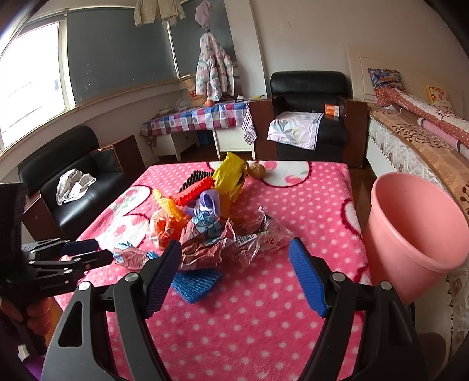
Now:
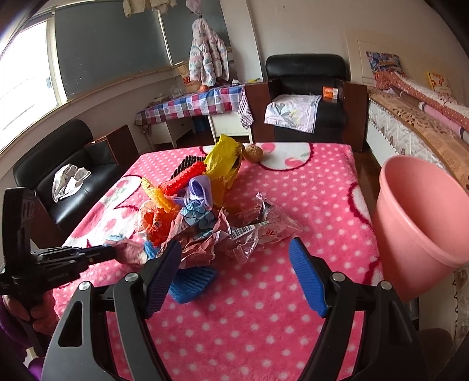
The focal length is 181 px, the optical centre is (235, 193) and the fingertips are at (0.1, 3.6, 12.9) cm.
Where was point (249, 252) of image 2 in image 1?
[251, 257]
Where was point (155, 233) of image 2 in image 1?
[166, 238]
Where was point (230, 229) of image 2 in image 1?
[236, 237]
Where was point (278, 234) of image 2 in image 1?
[277, 243]
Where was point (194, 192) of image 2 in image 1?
[204, 204]
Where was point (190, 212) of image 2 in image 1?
[200, 221]
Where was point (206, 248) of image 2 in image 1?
[214, 253]
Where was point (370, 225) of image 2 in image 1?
[360, 236]
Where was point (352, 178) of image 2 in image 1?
[346, 195]
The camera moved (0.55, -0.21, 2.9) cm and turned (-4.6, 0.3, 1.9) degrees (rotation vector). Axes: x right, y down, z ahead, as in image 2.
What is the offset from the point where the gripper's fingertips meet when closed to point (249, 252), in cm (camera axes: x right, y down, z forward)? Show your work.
In image 1: (251, 257)
Lens distortion: small
Without the rotation = (251, 257) rotated by (4.6, -0.3, -1.9) degrees = (251, 241)
Shift in y = 241 − 252 = -11 px
Pixels from centre = 241 − 193 = 48 px
Depth = (focal length × move down − pixels from centre × move ahead) ÷ shift = (181 × (-0.21) − 48 × 2.9) ÷ (-11) = (-38.01 − 139.2) ÷ (-11) = -177.21 ÷ (-11) = 16.1 cm
Right of the camera ≈ 1.3 cm
Down from the camera ≈ 5.4 cm
Offset = (right, down, depth) − fingertips = (1.3, 5.4, 16.1) − (0.1, 3.6, 12.9) = (1.2, 1.8, 3.2) cm
Would closing now pinch that exact spot? no
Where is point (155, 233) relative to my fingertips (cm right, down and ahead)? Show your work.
In image 1: (166, 238)
Lens distortion: too large to triangulate
Estimated depth ≈ 20.0 cm
Right of the camera ≈ -9.6 cm
Down from the camera ≈ 4.8 cm
Offset = (right, down, depth) − fingertips = (-9.6, 4.8, 20.0) − (0.1, 3.6, 12.9) = (-9.7, 1.2, 7.1) cm
Would closing now pinch that exact spot? no
